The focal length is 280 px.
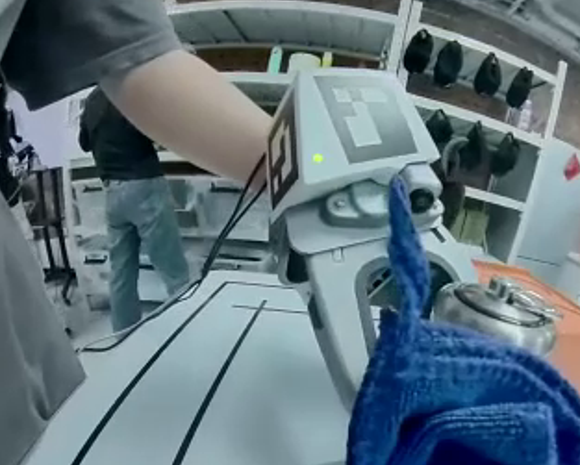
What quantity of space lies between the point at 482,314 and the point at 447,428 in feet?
0.167

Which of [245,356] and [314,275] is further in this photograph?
[245,356]

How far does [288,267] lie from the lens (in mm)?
176

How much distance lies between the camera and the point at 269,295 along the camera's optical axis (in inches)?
16.22

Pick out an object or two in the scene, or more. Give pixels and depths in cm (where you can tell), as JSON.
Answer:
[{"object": "cloth", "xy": [454, 439]}, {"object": "metal teapot", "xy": [497, 314], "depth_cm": 8.2}]

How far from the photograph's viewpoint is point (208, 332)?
12.28 inches

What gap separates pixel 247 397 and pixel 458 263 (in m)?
0.194

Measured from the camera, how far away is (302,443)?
0.162m

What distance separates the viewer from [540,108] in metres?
1.438

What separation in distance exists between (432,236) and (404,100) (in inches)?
3.31

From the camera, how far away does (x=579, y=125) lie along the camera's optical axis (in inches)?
70.73

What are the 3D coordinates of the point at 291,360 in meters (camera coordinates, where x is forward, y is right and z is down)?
(0.260, -0.004, 0.122)

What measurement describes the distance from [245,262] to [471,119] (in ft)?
5.043

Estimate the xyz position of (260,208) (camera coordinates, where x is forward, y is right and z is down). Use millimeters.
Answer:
(1784, -174, -142)

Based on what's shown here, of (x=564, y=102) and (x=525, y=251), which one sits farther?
(x=564, y=102)

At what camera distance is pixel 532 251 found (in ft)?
4.901

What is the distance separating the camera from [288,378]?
0.763 feet

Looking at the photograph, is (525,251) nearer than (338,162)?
No
